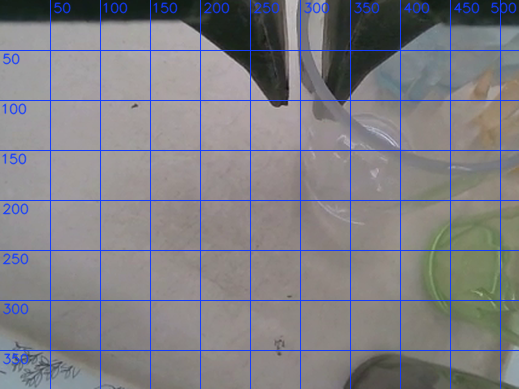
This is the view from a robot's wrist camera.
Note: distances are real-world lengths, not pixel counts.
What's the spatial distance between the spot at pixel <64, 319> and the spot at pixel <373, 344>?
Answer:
around 6.2 in
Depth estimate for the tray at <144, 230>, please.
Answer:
around 9.3 in
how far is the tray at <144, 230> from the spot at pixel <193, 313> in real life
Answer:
around 1.8 in
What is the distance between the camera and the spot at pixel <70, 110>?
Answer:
around 9.1 in
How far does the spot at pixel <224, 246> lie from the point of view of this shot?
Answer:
around 9.7 in
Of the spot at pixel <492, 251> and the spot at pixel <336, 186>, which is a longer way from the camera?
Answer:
the spot at pixel <336, 186>
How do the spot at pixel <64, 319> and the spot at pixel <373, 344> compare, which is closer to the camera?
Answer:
the spot at pixel <64, 319>
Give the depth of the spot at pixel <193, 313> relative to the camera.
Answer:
around 9.4 in
